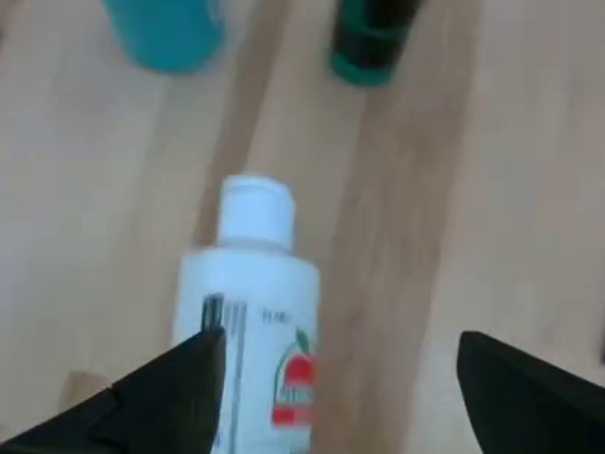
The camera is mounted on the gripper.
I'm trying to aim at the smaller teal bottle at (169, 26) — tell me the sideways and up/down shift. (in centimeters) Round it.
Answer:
6 cm to the left, then 8 cm up
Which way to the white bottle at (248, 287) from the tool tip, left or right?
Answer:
Left
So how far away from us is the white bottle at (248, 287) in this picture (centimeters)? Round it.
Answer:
15 cm
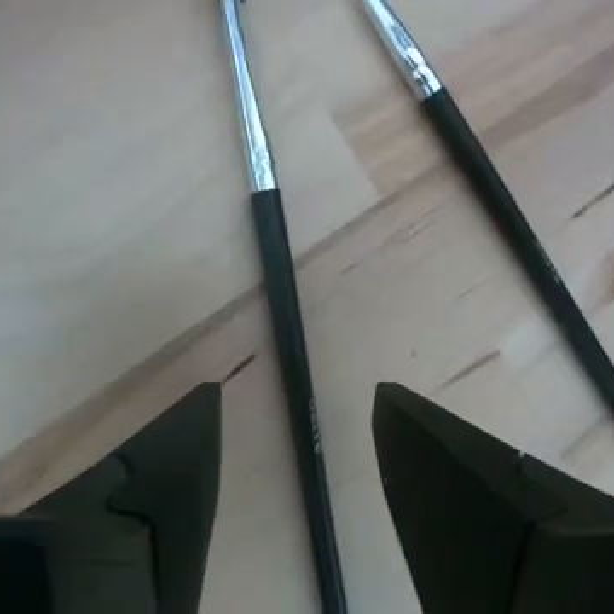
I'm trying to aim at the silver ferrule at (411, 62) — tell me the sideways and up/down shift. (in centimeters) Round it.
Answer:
3 cm to the right, then 7 cm up
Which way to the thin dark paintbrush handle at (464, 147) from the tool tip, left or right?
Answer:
Right
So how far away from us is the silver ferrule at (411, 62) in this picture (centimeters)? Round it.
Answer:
13 cm
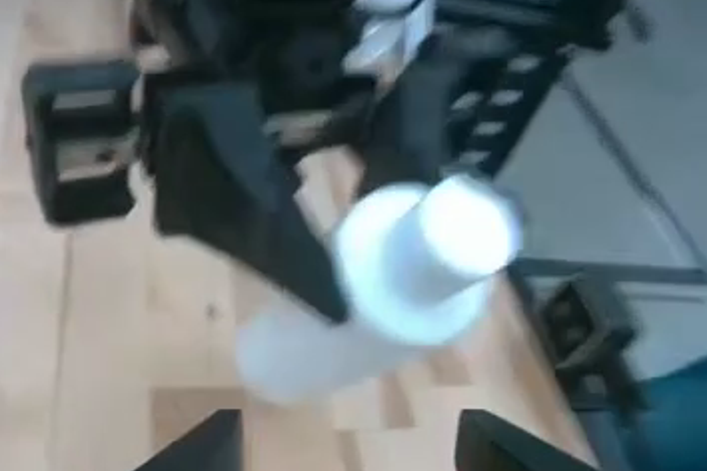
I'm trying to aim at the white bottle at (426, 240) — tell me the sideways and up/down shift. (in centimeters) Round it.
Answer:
2 cm to the right, then 2 cm up
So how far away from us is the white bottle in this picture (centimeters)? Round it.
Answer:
16 cm
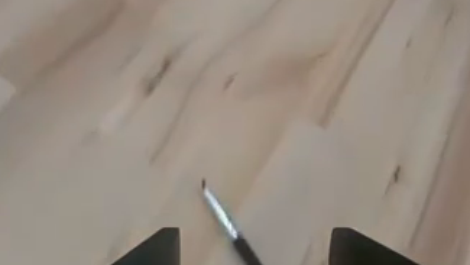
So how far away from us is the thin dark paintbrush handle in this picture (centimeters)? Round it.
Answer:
24 cm
